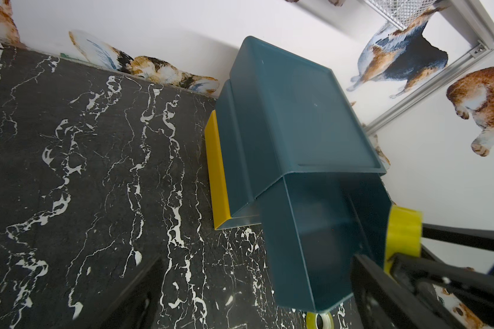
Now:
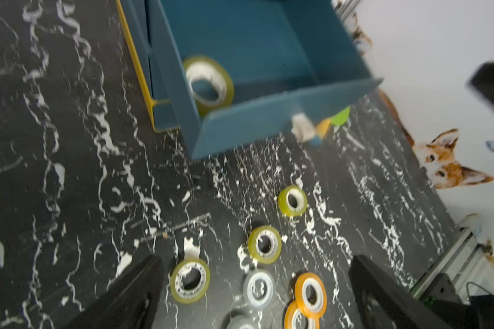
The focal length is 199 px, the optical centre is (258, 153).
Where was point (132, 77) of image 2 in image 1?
[204, 176]
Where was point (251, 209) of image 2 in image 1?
[282, 325]
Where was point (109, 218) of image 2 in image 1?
[166, 313]
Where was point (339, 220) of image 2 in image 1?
out of view
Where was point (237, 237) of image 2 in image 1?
out of view
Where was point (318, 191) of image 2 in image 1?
[342, 313]
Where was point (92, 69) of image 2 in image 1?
[177, 165]
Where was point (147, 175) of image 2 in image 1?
[202, 272]
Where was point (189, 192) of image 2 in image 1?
[232, 296]
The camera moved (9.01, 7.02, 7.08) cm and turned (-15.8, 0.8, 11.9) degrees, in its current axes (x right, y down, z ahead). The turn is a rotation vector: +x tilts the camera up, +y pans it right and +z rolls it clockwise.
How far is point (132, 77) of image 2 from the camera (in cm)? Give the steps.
In image 1: (204, 176)
Lens distortion: small
With the camera's turn undone = (204, 176) rotated by (15.8, -0.8, -11.9) degrees = (201, 132)
Disparity in x = 201 - 132 = 69 px
Pixels from centre = 201 - 258 = -57 px
Depth = (focal length * move right - pixels from centre * move ahead) / disparity = (199 * 9.01 - (-57) * 7.08) / 69 = (1792.99 - (-403.56)) / 69 = 2196.55 / 69 = 31.8 cm
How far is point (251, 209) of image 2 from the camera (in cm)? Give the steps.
In image 1: (282, 325)
Lens distortion: small, but non-square pixels can throw off triangulation
Estimated depth ≈ 32.0 cm
